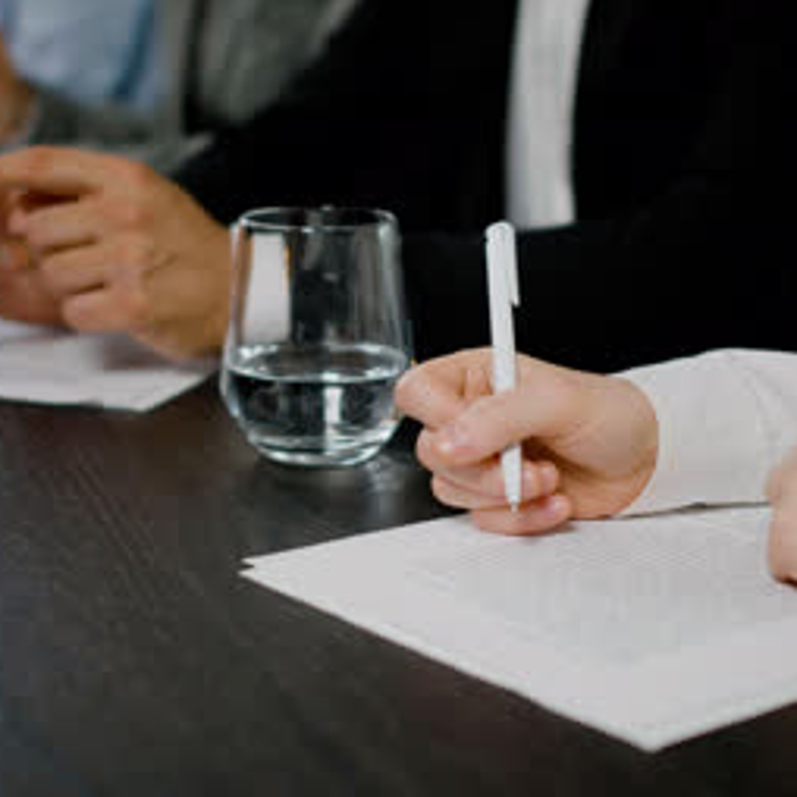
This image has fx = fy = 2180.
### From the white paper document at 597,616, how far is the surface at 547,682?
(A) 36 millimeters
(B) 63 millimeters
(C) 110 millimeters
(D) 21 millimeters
B

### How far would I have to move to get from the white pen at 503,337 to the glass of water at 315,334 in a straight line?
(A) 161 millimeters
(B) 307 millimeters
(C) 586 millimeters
A

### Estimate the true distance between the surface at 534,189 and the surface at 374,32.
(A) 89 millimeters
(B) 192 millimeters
B

